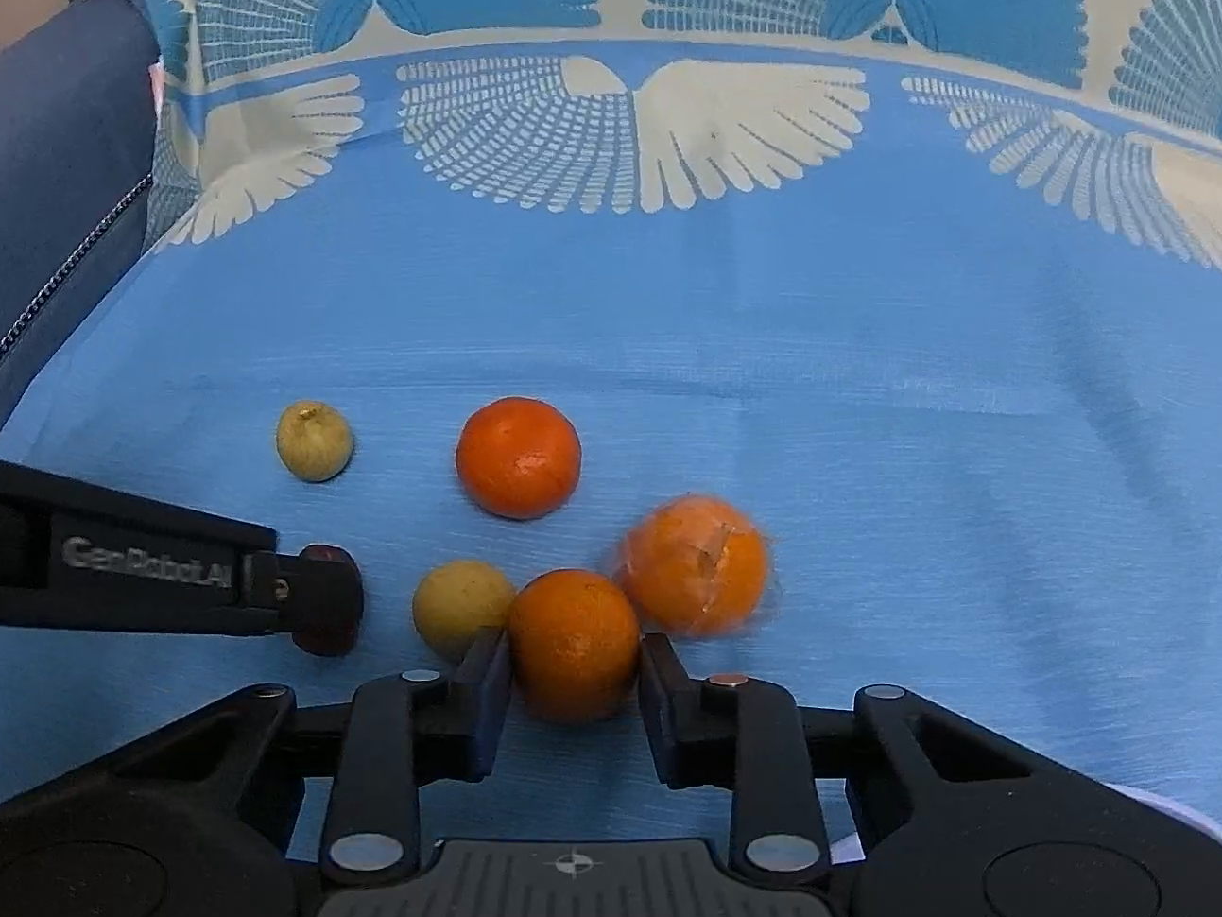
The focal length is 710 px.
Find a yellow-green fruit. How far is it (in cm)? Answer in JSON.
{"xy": [464, 596], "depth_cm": 18.2}
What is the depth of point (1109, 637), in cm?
15.6
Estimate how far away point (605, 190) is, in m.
0.308
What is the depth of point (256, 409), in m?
0.260
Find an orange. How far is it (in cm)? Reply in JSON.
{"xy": [574, 631], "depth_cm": 14.5}
